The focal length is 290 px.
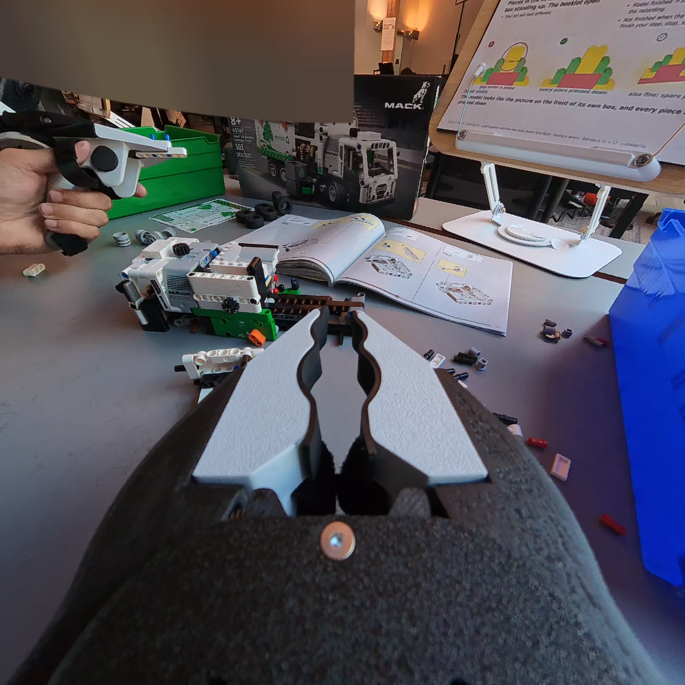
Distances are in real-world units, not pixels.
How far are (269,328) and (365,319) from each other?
15.2cm

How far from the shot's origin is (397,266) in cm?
35.7

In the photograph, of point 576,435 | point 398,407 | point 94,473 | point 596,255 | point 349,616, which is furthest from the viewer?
point 596,255

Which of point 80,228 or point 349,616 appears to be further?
point 80,228

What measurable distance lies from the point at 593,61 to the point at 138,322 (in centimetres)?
54.2

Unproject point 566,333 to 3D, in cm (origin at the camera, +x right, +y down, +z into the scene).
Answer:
(21.8, -0.9, 28.0)

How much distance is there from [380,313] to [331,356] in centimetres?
8.2

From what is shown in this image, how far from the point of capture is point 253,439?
2.82 inches

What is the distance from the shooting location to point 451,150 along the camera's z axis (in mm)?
400

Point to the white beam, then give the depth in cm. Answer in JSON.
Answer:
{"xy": [163, 152], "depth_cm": 33.7}

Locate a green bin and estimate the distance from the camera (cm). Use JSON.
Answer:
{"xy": [178, 167], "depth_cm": 51.8}

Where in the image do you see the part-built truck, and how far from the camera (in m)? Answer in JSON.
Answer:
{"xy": [207, 289], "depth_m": 0.234}

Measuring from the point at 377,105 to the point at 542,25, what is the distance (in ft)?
0.67

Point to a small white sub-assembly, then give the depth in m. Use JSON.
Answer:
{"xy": [215, 361], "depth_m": 0.209}

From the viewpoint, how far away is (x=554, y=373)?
244 mm

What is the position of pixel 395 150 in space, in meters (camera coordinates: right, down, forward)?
(0.084, -0.305, 0.457)

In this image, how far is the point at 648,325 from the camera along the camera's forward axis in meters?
0.21

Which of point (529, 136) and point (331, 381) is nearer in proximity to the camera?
point (331, 381)

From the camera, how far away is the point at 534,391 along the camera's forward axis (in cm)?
22.8

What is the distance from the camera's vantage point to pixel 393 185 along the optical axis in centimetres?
48.9

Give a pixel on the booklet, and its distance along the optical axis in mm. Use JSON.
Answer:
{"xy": [389, 263], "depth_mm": 358}

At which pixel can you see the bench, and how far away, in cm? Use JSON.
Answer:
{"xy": [74, 370], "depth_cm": 23.4}

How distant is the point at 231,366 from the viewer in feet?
0.71
